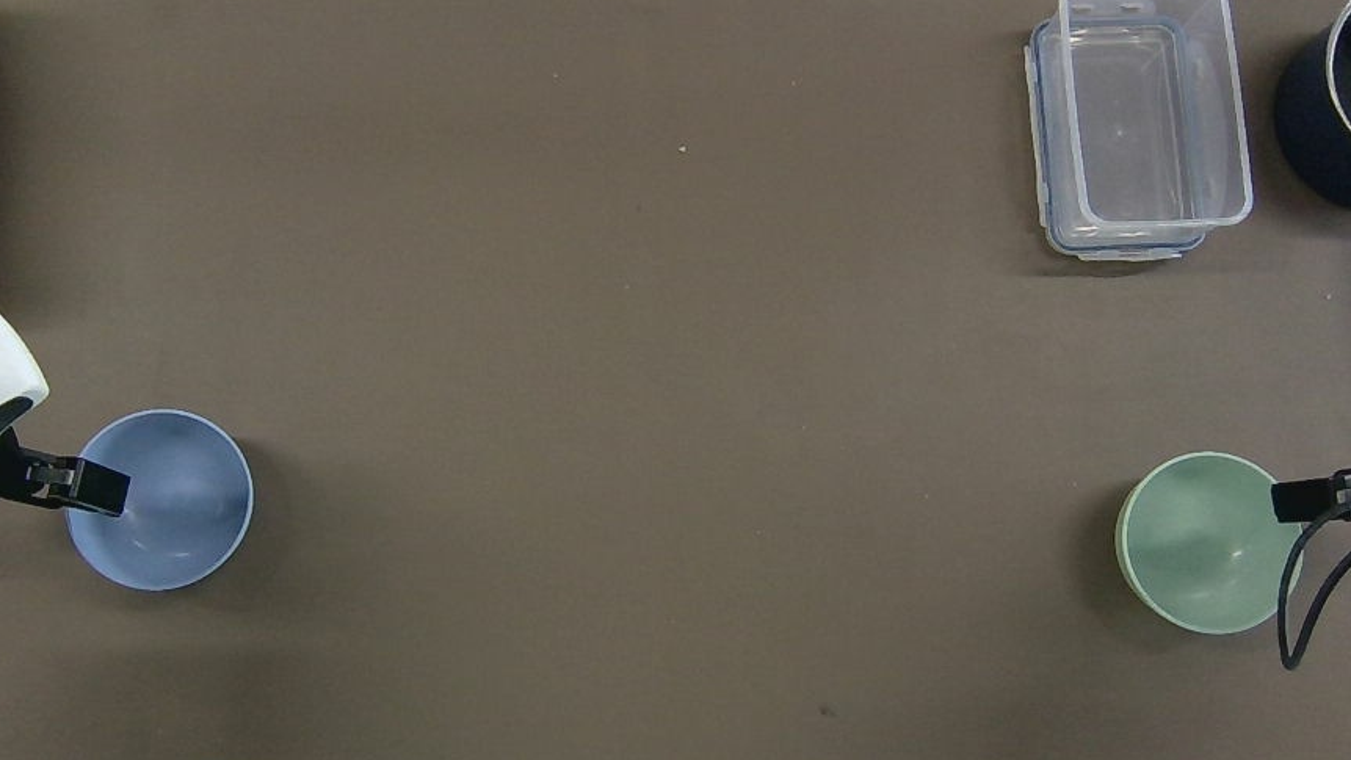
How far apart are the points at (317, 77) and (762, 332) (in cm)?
42.5
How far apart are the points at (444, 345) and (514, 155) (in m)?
0.168
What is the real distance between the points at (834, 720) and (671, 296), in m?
0.360
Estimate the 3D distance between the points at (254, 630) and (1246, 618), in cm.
75.6
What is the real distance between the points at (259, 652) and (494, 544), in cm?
20.2
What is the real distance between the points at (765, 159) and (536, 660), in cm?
44.7
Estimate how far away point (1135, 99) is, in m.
0.886
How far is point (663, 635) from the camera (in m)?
0.841
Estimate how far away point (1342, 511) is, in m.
0.664
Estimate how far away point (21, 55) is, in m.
0.896
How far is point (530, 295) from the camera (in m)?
0.876
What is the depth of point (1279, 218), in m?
0.880
